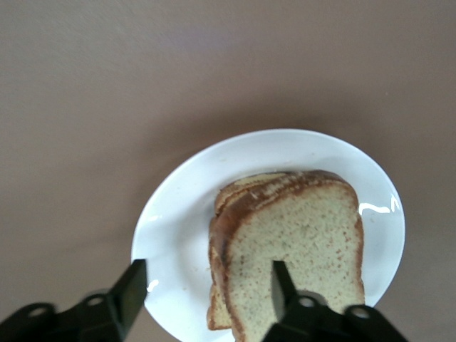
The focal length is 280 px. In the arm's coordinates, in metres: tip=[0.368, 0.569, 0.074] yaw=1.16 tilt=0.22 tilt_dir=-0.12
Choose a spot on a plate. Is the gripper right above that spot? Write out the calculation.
Plate: at (169, 238)
Where the gripper would land: (210, 247)
Gap right in the picture ≈ -0.031 m
Gap up in the picture ≈ -0.006 m, after correcting for the viewing angle (in raw pixels, the point is above the landing spot)
Picture right, in the arm's axes = (cos(yaw), sin(yaw)) = (cos(1.16), sin(1.16)) = (0.399, 0.917)
Picture up, in the arm's axes = (-sin(yaw), cos(yaw)) = (-0.917, 0.399)
Move = gap right * picture right + gap up * picture up = -0.031 * (0.399, 0.917) + (-0.006) * (-0.917, 0.399) = (-0.007, -0.031) m
Target = tip + move = (0.368, 0.569) + (-0.007, -0.031) = (0.361, 0.538) m
Length of the move = sqrt((-0.007)^2 + (-0.031)^2) = 0.032 m
Lined up (within 0.02 m)? 0.032 >= 0.02, so no
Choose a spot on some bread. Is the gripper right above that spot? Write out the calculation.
Bread: at (300, 219)
Where the gripper would land: (210, 247)
Gap right in the picture ≈ 0.059 m
Gap up in the picture ≈ 0.021 m
Picture right, in the arm's axes = (cos(yaw), sin(yaw)) = (cos(1.16), sin(1.16)) = (0.399, 0.917)
Picture up, in the arm's axes = (-sin(yaw), cos(yaw)) = (-0.917, 0.399)
Move = gap right * picture right + gap up * picture up = 0.059 * (0.399, 0.917) + 0.021 * (-0.917, 0.399) = (0.004, 0.062) m
Target = tip + move = (0.368, 0.569) + (0.004, 0.062) = (0.372, 0.631) m
Length of the move = sqrt(0.004^2 + 0.062^2) = 0.062 m
Lined up (within 0.02 m)? 0.062 >= 0.02, so no
